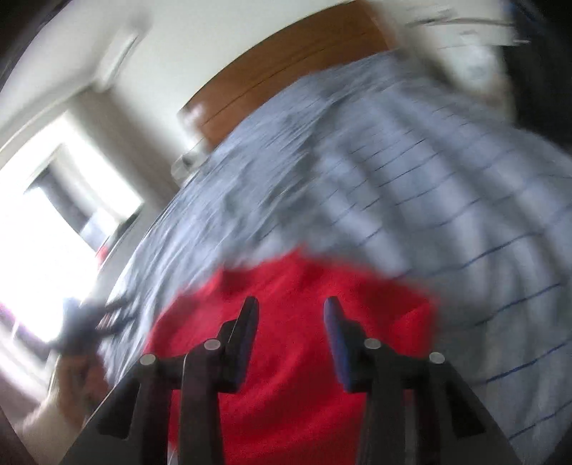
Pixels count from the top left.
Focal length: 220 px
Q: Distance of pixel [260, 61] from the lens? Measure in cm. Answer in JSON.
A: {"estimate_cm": 111.7}
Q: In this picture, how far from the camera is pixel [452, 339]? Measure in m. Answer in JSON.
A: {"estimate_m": 0.117}
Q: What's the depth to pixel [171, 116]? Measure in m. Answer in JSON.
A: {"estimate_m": 1.681}
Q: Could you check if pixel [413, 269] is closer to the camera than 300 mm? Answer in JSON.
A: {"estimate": true}
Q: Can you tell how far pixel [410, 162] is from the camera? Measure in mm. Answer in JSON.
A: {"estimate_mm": 249}
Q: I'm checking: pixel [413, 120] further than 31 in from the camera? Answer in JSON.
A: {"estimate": false}
